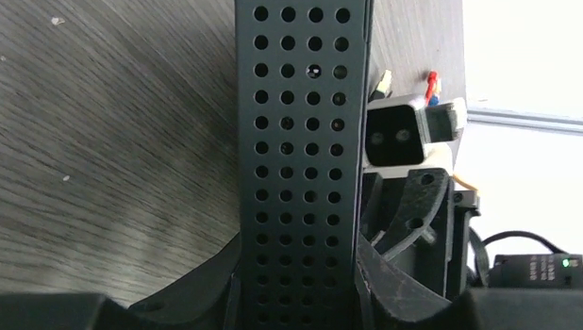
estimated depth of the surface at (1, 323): 0.03 m.
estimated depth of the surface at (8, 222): 0.11 m.
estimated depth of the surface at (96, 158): 0.14 m.
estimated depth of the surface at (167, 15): 0.15 m.
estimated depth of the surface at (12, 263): 0.12 m.
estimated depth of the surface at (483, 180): 0.89 m.
